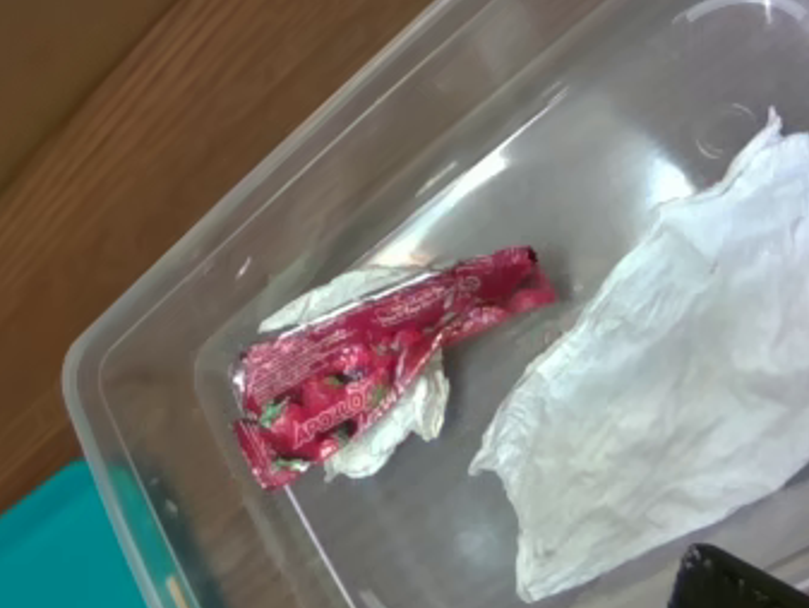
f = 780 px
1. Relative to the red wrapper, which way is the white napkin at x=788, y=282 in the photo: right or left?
Right.
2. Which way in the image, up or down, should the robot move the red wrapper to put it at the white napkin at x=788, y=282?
Up.
